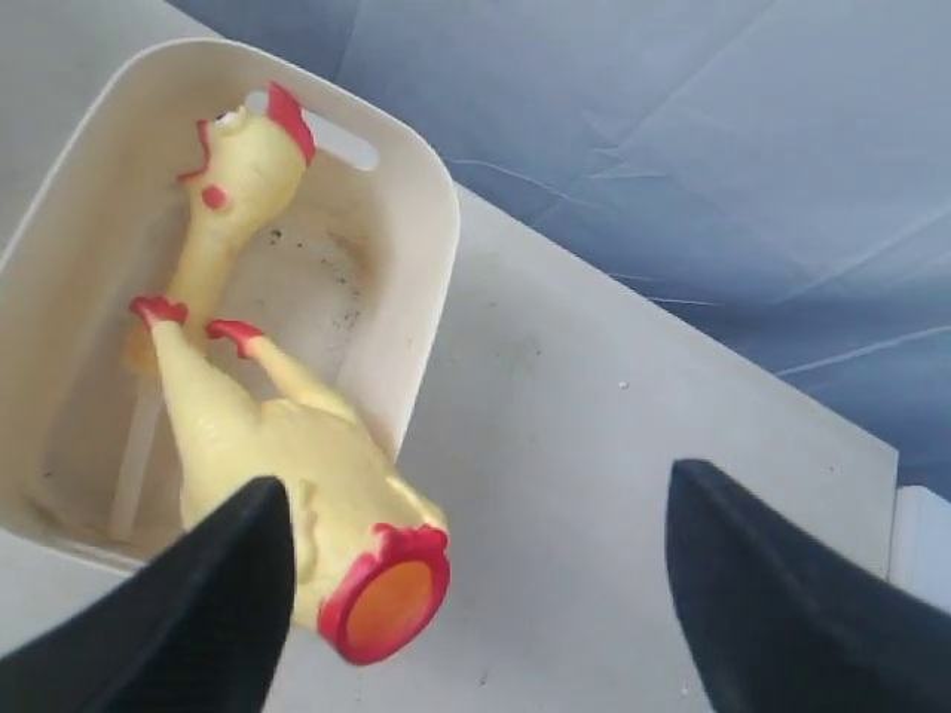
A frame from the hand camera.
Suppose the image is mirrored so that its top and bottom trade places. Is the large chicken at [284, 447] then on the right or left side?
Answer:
left
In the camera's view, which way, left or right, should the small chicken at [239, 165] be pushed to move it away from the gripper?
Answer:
left
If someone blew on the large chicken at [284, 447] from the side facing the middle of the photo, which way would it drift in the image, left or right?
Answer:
left
